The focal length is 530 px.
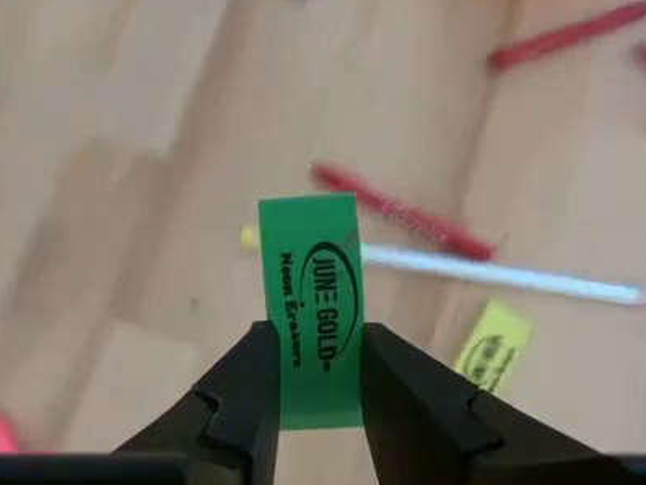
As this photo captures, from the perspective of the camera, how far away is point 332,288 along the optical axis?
0.344 feet

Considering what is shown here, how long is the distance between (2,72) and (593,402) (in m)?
0.32

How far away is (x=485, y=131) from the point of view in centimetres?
25.6

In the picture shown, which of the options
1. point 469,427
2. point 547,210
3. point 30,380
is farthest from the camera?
point 547,210

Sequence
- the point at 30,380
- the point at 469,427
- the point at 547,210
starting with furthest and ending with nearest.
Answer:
the point at 547,210 > the point at 30,380 > the point at 469,427

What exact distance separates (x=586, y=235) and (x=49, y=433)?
9.96 inches

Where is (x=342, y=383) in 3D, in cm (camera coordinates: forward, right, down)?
(10.6, 0.4, 2.8)

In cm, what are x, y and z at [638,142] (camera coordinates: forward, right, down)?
(25.8, 14.5, -4.6)

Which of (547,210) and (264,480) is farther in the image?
(547,210)

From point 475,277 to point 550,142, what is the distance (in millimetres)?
76

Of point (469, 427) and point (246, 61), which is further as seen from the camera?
point (246, 61)

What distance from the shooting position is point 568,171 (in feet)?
0.83

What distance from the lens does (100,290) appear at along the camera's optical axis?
23.2cm

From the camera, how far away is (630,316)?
0.24m

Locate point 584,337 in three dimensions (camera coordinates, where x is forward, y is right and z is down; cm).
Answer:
(23.6, 11.1, 4.1)

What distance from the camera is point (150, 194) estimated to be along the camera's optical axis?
0.24 m

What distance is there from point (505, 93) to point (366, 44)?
0.231 ft

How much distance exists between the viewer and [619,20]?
269 mm

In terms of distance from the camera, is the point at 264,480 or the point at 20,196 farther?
the point at 20,196

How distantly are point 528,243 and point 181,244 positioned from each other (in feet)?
0.51

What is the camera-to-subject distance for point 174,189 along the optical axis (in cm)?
24.4

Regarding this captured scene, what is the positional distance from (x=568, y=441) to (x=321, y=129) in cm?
20.7

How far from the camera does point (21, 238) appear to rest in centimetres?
23.6
